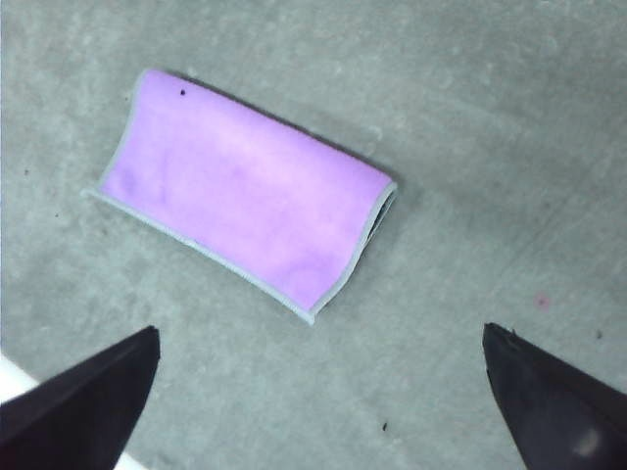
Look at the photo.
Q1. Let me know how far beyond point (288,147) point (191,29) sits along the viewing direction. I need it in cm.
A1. About 5.2 centimetres.

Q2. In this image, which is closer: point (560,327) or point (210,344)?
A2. Point (560,327) is closest.

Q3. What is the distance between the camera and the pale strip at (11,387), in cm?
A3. About 39.0 centimetres from the camera.

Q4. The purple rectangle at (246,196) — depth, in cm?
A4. About 34.8 centimetres.

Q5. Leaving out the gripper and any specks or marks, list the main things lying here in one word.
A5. Cloth

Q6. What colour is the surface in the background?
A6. The surface is grey.

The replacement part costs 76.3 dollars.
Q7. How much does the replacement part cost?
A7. 76.3 dollars

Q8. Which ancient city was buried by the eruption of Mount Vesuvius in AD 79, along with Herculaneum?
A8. Pompeii

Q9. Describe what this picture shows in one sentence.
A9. A folded purple cloth with pale edging lies on a grey, speckled surface, with two dark gripper fingers at the bottom corners.

